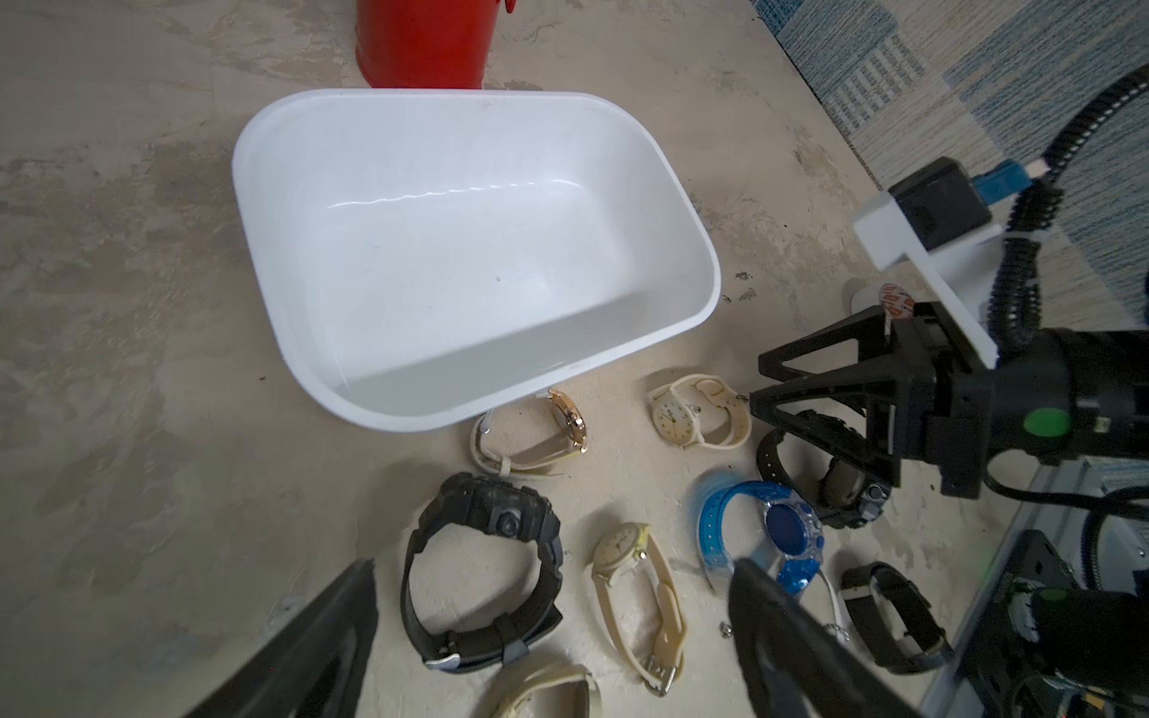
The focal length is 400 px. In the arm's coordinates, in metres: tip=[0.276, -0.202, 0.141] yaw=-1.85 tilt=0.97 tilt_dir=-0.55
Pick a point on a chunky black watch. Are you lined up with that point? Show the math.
Chunky black watch: pixel (486, 572)
Where the gripper would land, going straight down: (465, 566)
Gap right in the picture ≈ 0.010 m
Gap up in the picture ≈ -0.003 m
Picture right, in the arm's axes = (cos(yaw), sin(yaw)) = (cos(-1.85), sin(-1.85)) = (-0.276, -0.961)
Picture up, in the arm's axes = (-sin(yaw), cos(yaw)) = (0.961, -0.276)
Move = gap right * picture right + gap up * picture up = 0.010 * (-0.276, -0.961) + (-0.003) * (0.961, -0.276) = (-0.006, -0.009) m
Goal = tip + move = (0.276, -0.202) + (-0.006, -0.009) = (0.270, -0.211) m
Distance to move = sqrt((-0.006)^2 + (-0.009)^2) = 0.011 m
Lined up (within 0.02 m)? 0.011 < 0.02, so yes
